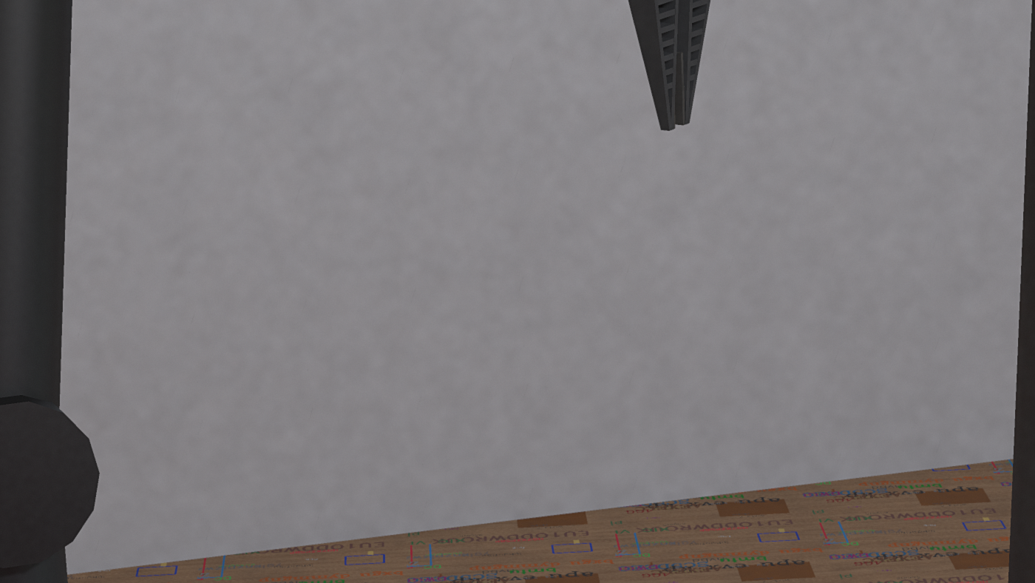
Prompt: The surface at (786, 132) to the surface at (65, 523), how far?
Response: 3.05 meters

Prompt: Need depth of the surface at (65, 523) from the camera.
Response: 1.56 meters

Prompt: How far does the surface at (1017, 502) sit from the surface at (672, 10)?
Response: 0.56 meters

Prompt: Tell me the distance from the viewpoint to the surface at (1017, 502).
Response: 1.35 meters

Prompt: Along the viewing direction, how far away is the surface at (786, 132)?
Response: 4.54 meters

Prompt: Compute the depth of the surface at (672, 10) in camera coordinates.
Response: 1.84 meters

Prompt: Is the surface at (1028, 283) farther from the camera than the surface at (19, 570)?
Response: no

